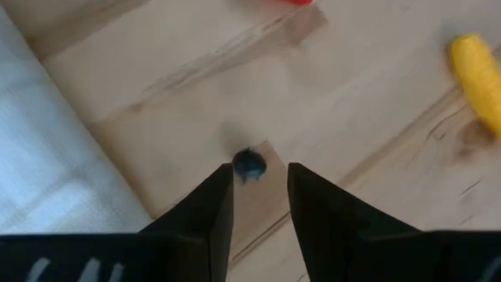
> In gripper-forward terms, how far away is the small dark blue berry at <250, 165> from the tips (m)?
0.017 meters
